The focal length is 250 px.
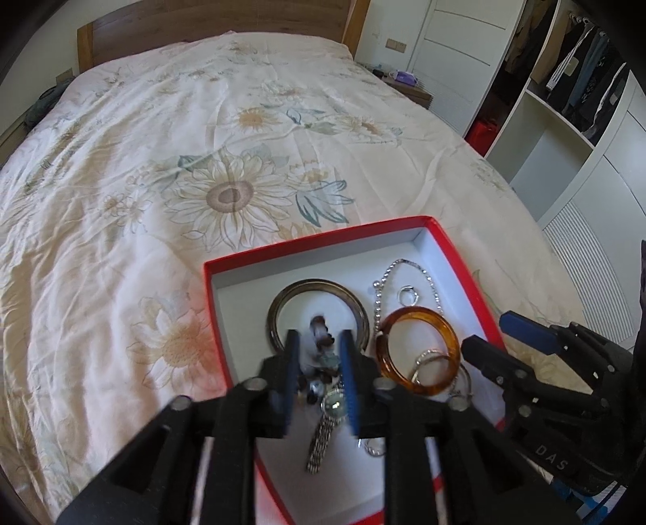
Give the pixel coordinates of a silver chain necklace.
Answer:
(403, 266)

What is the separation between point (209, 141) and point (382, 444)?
0.394m

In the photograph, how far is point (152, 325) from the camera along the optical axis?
0.510 ft

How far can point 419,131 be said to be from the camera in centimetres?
43.3

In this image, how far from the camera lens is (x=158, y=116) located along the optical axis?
31.8 cm

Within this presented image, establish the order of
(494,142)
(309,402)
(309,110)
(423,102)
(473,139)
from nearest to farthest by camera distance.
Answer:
(309,402)
(309,110)
(494,142)
(473,139)
(423,102)

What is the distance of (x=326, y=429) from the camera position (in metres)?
0.147

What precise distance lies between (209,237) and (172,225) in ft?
0.132

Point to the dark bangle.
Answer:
[282,299]

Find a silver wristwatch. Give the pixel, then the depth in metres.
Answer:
(329,420), 0.150 metres

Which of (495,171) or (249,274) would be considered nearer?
(249,274)

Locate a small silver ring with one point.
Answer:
[408,297]

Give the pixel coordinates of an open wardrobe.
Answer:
(573, 72)

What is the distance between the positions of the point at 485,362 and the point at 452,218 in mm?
217

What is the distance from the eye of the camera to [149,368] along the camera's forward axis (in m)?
0.141

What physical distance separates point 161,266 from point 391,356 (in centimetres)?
20.0

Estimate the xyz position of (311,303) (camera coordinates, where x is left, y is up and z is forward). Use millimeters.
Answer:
(7, -24, 193)

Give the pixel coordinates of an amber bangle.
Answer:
(420, 318)

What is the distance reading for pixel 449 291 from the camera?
8.37 inches

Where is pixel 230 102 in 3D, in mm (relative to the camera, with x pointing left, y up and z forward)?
(170, 324, 371)

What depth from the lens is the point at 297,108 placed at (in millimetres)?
390

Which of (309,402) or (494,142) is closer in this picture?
(309,402)

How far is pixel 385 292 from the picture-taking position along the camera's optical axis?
0.208 metres
